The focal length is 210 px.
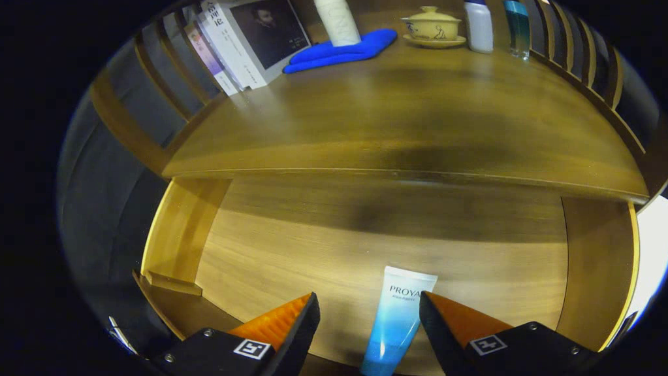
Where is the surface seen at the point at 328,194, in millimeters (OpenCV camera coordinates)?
(-7, 9, 252)

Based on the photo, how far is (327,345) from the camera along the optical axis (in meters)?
0.161

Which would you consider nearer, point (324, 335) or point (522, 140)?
point (522, 140)

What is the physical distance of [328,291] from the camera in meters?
0.193

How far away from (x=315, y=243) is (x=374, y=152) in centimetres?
15.1

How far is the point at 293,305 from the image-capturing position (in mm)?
113

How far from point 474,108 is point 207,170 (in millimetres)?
223

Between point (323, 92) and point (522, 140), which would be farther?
point (323, 92)

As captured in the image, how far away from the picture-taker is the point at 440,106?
0.119 metres

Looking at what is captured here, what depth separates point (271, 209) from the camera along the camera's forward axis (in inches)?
10.75

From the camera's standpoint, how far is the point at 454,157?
3.69 inches

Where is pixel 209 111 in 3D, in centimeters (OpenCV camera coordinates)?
(-22.0, -15.5, 30.2)

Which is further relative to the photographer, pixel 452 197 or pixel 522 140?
pixel 452 197

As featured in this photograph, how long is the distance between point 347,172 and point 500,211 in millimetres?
173

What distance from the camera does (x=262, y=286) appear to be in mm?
222

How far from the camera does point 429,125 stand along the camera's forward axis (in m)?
0.111

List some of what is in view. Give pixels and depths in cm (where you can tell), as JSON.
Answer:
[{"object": "countertop", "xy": [398, 125], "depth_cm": 11.9}, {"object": "tube", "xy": [395, 322]}, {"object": "white pump bottle", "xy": [335, 12]}, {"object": "blue cloth", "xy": [342, 51], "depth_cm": 21.4}, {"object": "saucer", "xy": [435, 42]}]

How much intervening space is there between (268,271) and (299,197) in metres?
0.112
